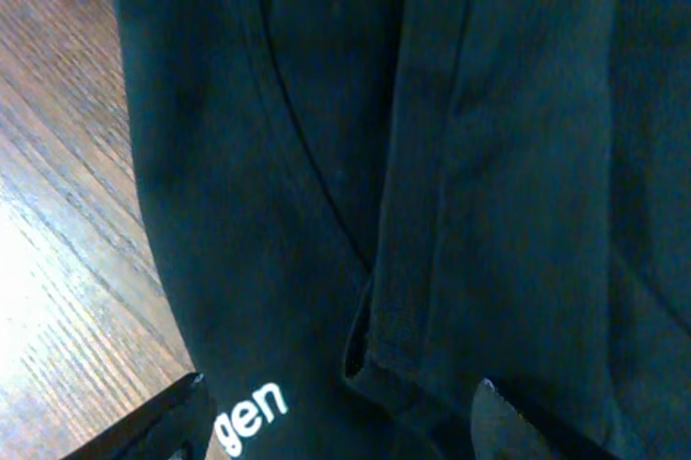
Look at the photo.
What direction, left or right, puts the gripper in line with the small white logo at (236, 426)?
Left!
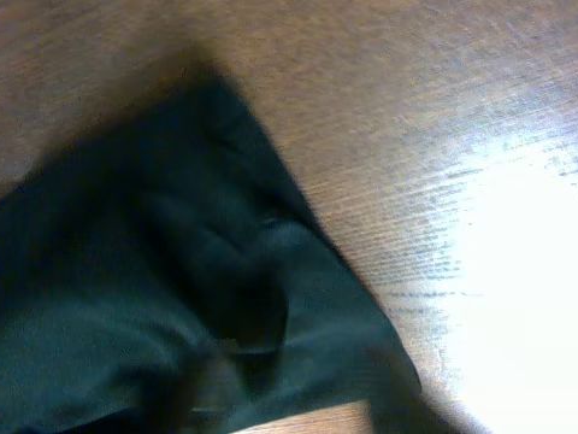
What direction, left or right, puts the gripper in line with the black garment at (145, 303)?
Left!
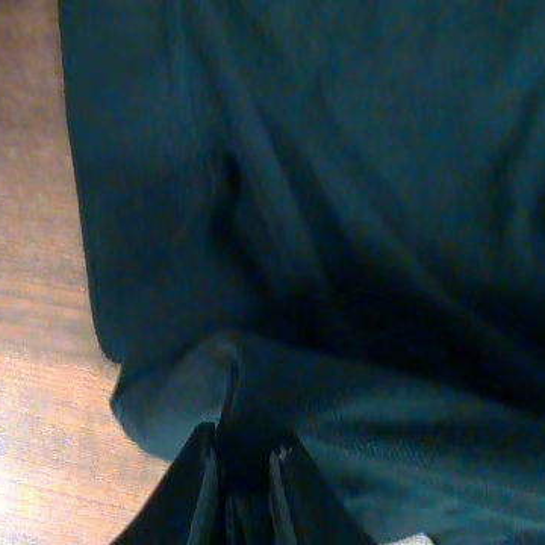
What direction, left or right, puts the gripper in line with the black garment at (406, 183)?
Right!
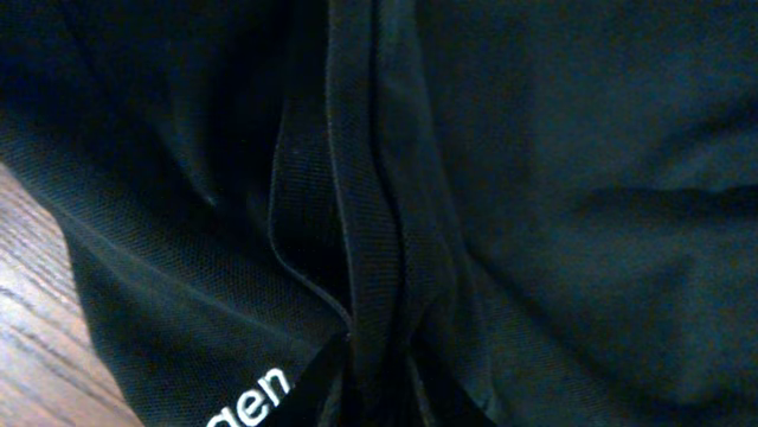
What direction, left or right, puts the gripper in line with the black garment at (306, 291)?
Left!
